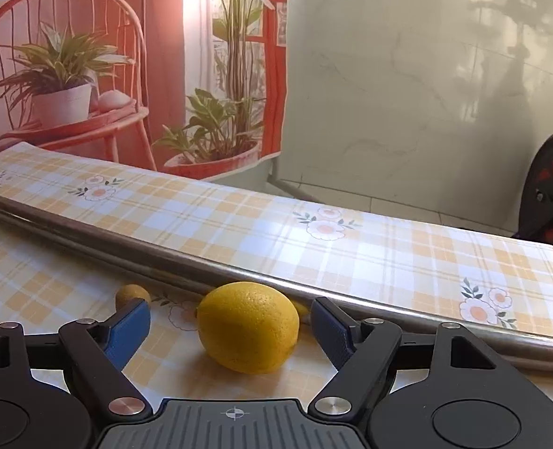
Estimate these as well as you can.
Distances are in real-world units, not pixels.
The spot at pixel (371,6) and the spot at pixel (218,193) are 1.021 m apart.
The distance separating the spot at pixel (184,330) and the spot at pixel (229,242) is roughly 0.110 m.
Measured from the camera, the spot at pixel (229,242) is 0.328 m away.
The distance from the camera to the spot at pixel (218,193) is 0.405 m.
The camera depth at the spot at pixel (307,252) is 0.324 m.
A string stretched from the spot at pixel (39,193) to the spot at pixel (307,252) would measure 0.346 m.
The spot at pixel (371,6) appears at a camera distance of 1.014 m.
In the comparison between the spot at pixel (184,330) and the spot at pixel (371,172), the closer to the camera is the spot at pixel (184,330).
